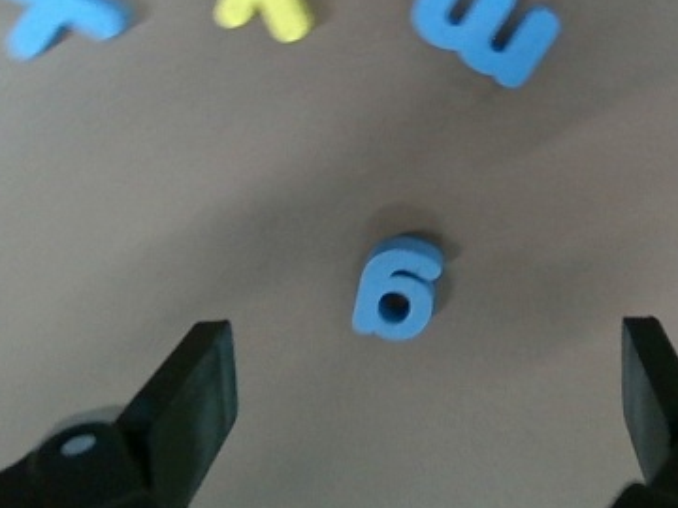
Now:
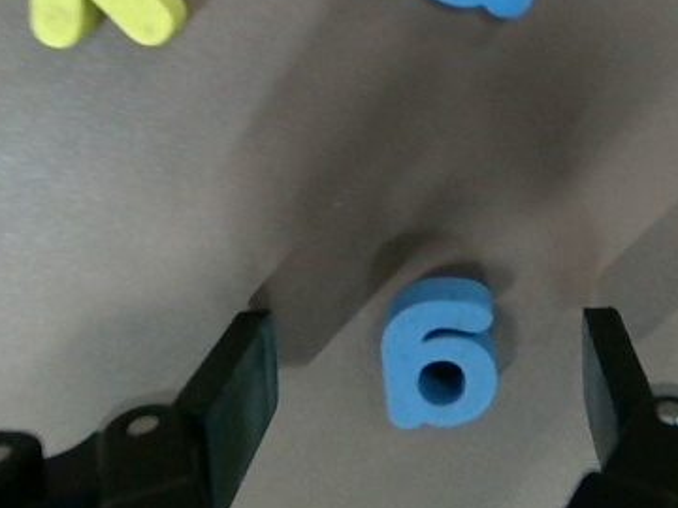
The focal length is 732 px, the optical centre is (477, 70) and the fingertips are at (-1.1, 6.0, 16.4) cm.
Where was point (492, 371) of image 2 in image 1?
[429, 308]
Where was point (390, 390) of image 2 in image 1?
[358, 304]
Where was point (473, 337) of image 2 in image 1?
[423, 282]
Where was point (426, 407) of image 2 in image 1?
[378, 321]
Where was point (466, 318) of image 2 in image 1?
[423, 268]
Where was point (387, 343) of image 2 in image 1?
[366, 271]
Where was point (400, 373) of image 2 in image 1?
[368, 294]
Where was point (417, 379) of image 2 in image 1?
[378, 300]
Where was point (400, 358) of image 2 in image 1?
[372, 283]
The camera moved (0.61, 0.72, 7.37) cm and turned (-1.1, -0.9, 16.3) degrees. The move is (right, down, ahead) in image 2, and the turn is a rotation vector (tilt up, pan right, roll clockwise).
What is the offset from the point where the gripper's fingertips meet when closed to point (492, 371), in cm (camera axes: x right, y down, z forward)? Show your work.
In image 1: (429, 308)
Lens distortion: small
Corrected for the turn = (429, 308) rotated by (1.1, 0.9, -16.3) degrees = (507, 295)
Shift in y = 295 − 371 = -76 px
Pixels from centre = 295 − 70 = 225 px
Depth = (focal length × move down − pixels from centre × move ahead) ÷ shift = (732 × 0.72 − 225 × 7.37) ÷ (-76) = (527.04 − 1658.25) ÷ (-76) = -1131.21 ÷ (-76) = 14.9 cm
Right of the camera = (x − centre x) × depth ÷ focal length = (492 − 477) × 14.9 ÷ 732 = 0.3 cm
Down from the camera = (y − centre y) × depth ÷ focal length = (371 − 70) × 14.9 ÷ 732 = 6.1 cm
Offset = (right, down, depth) − fingertips = (0.3, 6.1, 14.9) − (-1.1, 6.0, 16.4) = (1.4, 0.1, -1.5) cm
Between the fingers? yes
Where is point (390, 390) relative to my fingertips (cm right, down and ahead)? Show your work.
In image 1: (358, 304)
Lens distortion: small
Corrected for the turn = (358, 304) rotated by (1.1, 0.9, -16.3) degrees = (438, 311)
Shift in y = 311 − 390 = -79 px
Pixels from centre = 311 − 70 = 241 px
Depth = (focal length × move down − pixels from centre × move ahead) ÷ shift = (732 × 0.72 − 241 × 7.37) ÷ (-79) = (527.04 − 1776.17) ÷ (-79) = -1249.13 ÷ (-79) = 15.8 cm
Right of the camera = (x − centre x) × depth ÷ focal length = (390 − 477) × 15.8 ÷ 732 = -1.9 cm
Down from the camera = (y − centre y) × depth ÷ focal length = (390 − 70) × 15.8 ÷ 732 = 6.9 cm
Offset = (right, down, depth) − fingertips = (-1.9, 6.9, 15.8) − (-1.1, 6.0, 16.4) = (-0.8, 0.9, -0.6) cm
Between the fingers? yes
